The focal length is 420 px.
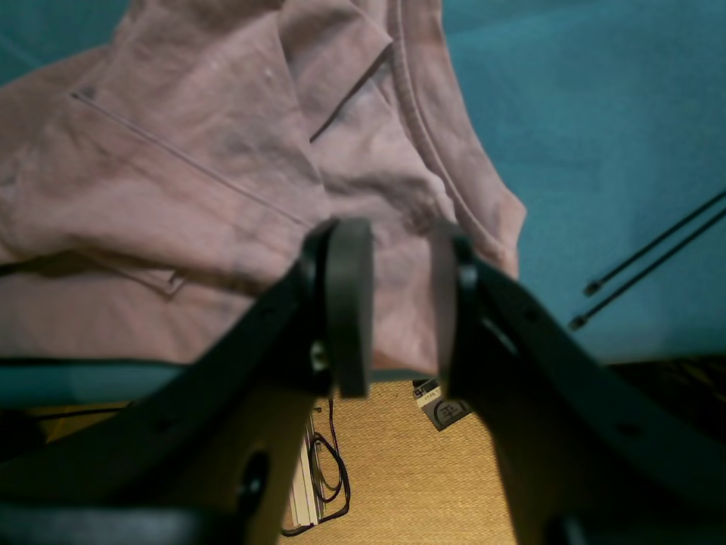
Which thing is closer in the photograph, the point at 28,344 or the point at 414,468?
the point at 28,344

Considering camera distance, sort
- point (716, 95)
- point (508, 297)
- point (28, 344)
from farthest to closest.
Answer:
1. point (28, 344)
2. point (716, 95)
3. point (508, 297)

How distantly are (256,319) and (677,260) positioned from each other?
19.6 centimetres

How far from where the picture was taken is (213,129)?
21.6 centimetres

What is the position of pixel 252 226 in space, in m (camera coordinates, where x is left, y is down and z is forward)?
(0.056, -0.023, 0.217)

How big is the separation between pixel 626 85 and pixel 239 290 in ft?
0.71

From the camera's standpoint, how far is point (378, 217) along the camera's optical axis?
0.671 feet

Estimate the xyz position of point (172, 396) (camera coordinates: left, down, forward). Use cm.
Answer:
(2.7, 1.8, 6.3)

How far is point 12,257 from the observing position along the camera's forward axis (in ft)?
0.79

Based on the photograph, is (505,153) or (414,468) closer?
(505,153)

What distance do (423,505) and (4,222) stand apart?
3.149ft

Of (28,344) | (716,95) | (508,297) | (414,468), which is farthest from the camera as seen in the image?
(414,468)

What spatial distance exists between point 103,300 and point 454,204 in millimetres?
196

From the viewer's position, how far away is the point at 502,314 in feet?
0.25

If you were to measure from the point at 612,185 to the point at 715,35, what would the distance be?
8.4 centimetres

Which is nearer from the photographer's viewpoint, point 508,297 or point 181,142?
point 508,297

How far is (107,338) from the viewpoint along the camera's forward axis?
9.39 inches

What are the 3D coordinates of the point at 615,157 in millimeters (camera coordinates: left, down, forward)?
(-120, -55, 186)

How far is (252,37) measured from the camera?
0.693 ft

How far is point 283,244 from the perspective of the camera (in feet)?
0.70

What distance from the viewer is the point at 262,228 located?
216 mm

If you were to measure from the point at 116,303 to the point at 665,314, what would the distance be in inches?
11.04

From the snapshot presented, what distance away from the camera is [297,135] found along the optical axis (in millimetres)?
210
